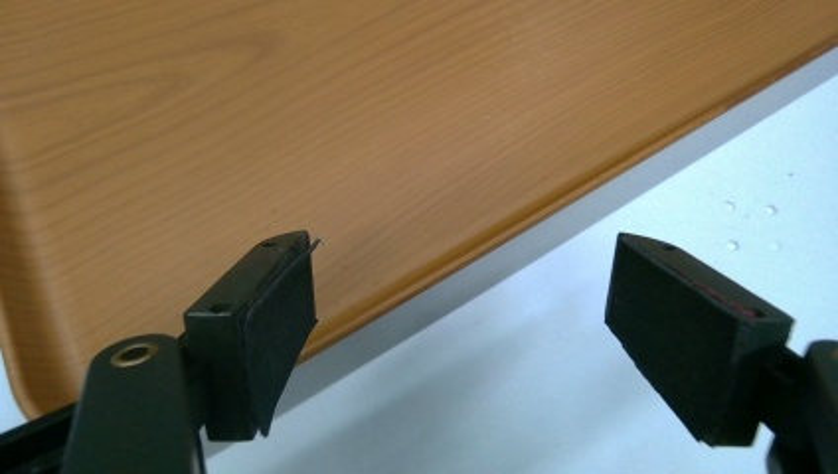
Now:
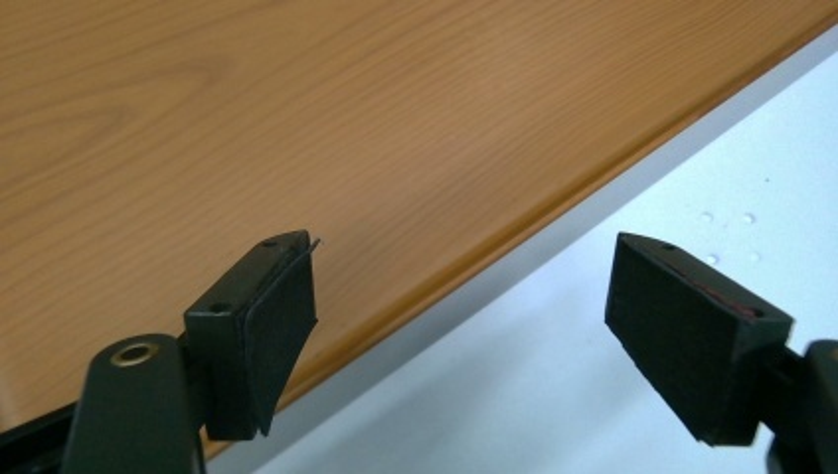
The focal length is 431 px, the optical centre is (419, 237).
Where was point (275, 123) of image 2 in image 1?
[320, 96]
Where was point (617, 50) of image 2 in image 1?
[649, 44]
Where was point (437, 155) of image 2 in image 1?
[471, 132]
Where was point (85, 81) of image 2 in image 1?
[149, 50]
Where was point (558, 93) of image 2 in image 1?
[589, 82]
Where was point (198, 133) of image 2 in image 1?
[249, 101]
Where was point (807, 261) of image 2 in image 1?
[827, 254]
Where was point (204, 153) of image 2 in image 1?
[253, 119]
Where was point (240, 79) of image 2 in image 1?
[289, 54]
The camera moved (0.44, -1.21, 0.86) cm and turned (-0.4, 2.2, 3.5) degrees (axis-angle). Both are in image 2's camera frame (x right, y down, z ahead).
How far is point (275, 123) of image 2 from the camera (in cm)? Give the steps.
In image 1: (320, 96)
Lens distortion: small
With the camera's turn undone = (320, 96) rotated by (0.4, -2.2, -3.5) degrees = (294, 98)
Parallax in y = 98 − 123 = -25 px
Pixels from centre = 98 − 237 = -139 px
Depth = (focal length × move down − pixels from centre × move ahead) ÷ parallax = (431 × (-1.21) − (-139) × 0.86) ÷ (-25) = (-521.51 − (-119.54)) ÷ (-25) = -401.97 ÷ (-25) = 16.1 cm
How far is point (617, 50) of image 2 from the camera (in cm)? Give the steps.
In image 1: (649, 44)
Lens distortion: small
With the camera's turn undone = (649, 44) rotated by (0.4, -2.2, -3.5) degrees = (617, 31)
Parallax in y = 31 − 50 = -19 px
Pixels from centre = 31 − 237 = -206 px
Depth = (focal length × move down − pixels from centre × move ahead) ÷ parallax = (431 × (-1.21) − (-206) × 0.86) ÷ (-19) = (-521.51 − (-177.16)) ÷ (-19) = -344.35 ÷ (-19) = 18.1 cm
